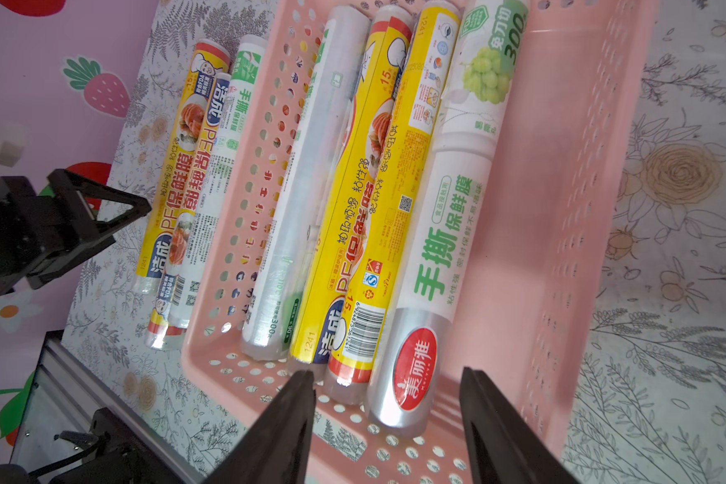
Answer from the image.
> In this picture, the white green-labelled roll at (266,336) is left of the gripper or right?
For the white green-labelled roll at (266,336), it's left.
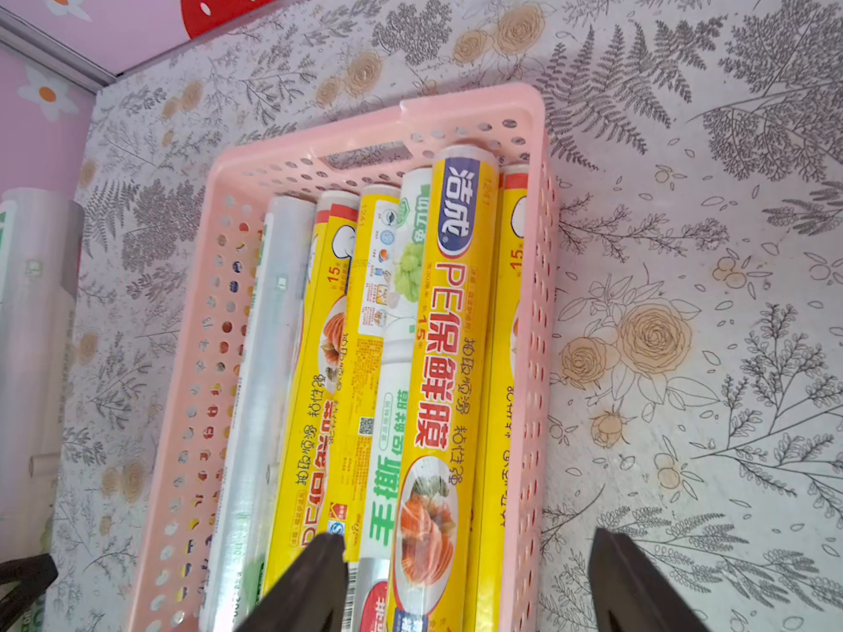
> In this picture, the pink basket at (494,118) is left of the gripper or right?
For the pink basket at (494,118), it's right.
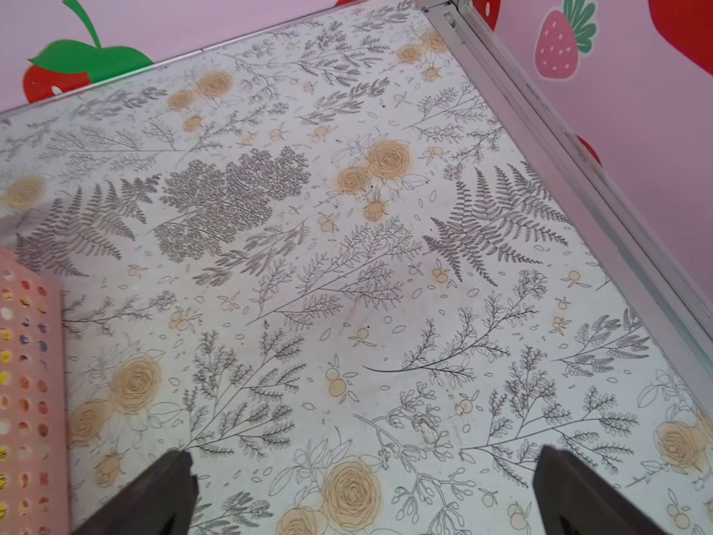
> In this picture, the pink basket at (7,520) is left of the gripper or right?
For the pink basket at (7,520), it's left.
